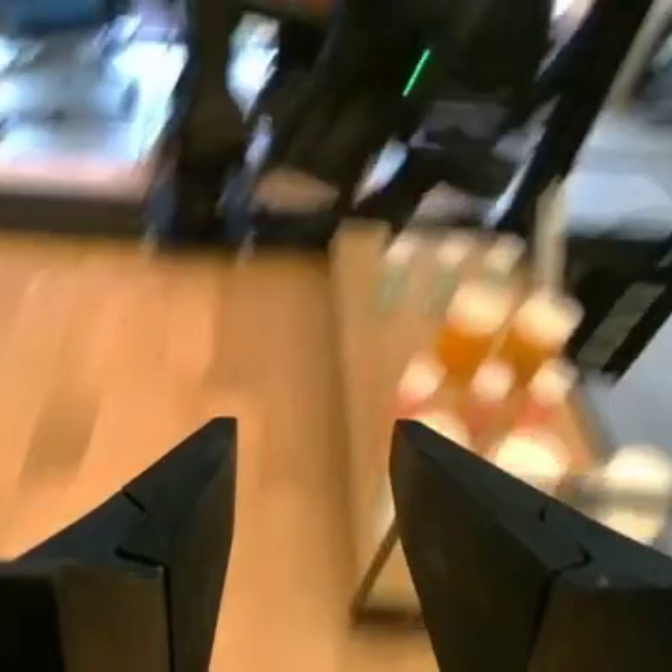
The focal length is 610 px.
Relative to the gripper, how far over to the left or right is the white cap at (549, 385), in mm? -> Right by 198 millimeters.
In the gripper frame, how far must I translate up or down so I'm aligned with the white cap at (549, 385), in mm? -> Down by 124 millimeters.
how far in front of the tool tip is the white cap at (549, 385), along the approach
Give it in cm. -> 30.5 centimeters.
